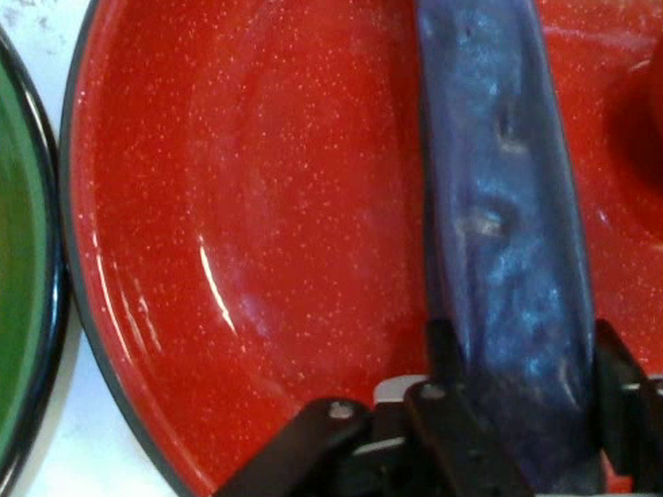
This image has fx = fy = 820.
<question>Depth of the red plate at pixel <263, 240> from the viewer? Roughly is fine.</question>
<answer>23 centimeters</answer>
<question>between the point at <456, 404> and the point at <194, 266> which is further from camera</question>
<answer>the point at <194, 266></answer>
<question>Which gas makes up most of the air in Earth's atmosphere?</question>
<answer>Nitrogen makes up most of Earth's air.</answer>
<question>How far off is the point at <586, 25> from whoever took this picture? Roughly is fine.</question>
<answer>24 centimeters</answer>
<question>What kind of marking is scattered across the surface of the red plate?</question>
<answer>It is covered in tiny pale speckles.</answer>
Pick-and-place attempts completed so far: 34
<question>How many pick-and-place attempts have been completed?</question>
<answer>34 attempts</answer>
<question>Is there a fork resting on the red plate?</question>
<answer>No, there is no fork to be seen on the plate.</answer>
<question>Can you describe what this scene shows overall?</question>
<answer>A black gripper is closed around or reaching for a long, shiny purple-blue object lying over a red plate with a dark rim. Part of a green dish with a dark rim shows at the left, on a pale surface. A bit of a rounded red item is visible at the right edge.</answer>
